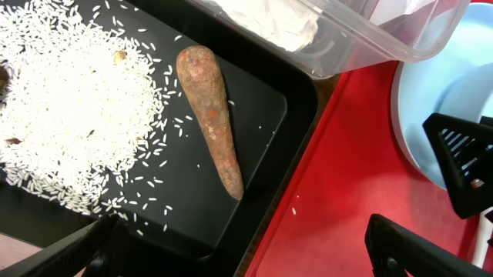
<question>Does aligning the hand with the black tub @ (212, 222) involve moving right?</question>
<answer>no</answer>
<question>Which way, and how far, should the hand shift sideways to be centered on the red tray @ (357, 180) (cm)? Say it as you would aloud.</question>
<answer>eleven centimetres right</answer>
<question>The black tub @ (212, 222) is how far from the camera (cm)? Say it as you would aloud.</question>
<answer>twenty-two centimetres</answer>
